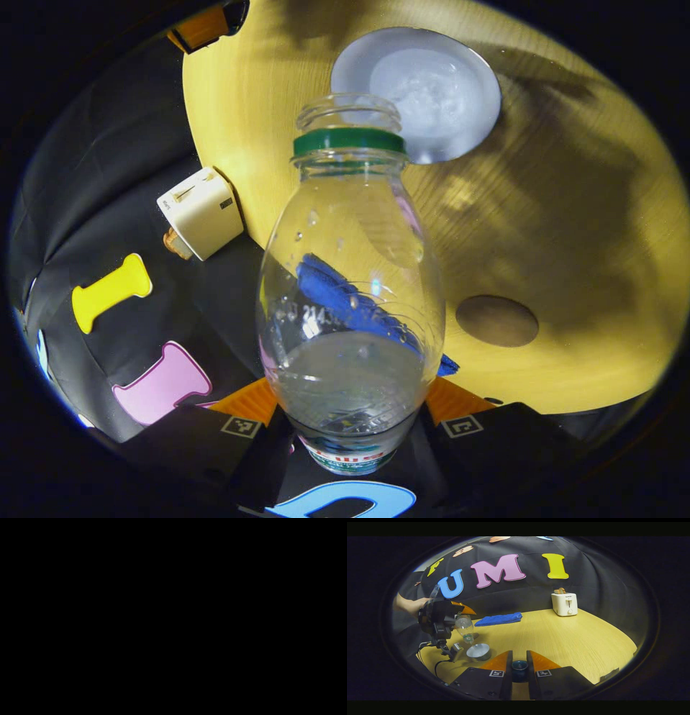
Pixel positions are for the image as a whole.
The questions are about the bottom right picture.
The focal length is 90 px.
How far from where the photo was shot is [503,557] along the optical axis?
46.6 centimetres

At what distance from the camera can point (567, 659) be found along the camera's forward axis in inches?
7.86

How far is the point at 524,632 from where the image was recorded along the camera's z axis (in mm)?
428

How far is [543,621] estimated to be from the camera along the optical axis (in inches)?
19.52

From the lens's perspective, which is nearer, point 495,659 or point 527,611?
point 495,659

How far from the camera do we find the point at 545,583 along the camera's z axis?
22.82 inches

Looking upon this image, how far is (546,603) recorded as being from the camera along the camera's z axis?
0.676 m

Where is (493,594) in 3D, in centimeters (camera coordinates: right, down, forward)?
(-20.7, -23.2, 62.9)

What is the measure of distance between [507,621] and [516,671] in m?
0.498

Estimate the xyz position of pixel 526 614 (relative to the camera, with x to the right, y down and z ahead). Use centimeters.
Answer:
(6.0, -5.6, 67.1)

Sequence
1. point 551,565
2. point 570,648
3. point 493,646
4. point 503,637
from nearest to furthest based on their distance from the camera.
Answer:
1. point 570,648
2. point 493,646
3. point 503,637
4. point 551,565

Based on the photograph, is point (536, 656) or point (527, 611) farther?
point (527, 611)

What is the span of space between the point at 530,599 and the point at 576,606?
0.354m

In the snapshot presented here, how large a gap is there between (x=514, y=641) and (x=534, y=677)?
30.1 cm

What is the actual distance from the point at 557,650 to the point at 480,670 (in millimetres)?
253

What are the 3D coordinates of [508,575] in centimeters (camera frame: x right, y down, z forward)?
(-7.4, -37.3, 54.8)

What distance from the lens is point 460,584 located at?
21.65 inches

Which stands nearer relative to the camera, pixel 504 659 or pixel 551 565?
pixel 504 659

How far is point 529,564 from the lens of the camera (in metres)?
0.498

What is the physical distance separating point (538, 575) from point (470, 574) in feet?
1.783

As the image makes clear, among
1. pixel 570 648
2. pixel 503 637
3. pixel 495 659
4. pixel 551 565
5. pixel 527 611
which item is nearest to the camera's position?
pixel 495 659

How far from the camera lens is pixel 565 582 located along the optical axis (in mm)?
551

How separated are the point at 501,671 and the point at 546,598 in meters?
0.680
